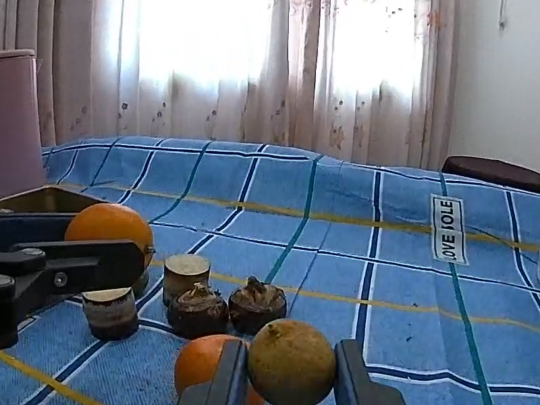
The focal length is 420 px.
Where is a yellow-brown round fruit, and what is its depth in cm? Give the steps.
Position in the image: (291, 360)
Edges: (248, 364), (335, 364)
Size in the image = 335 − 248 = 87 px
Real size ≈ 2.4 cm
Distance = focal length × real size / size in the image = 420 × 2.4 / 87 = 11.6 cm
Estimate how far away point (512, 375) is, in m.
0.217
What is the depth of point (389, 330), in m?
0.260
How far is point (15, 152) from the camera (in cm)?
49.6
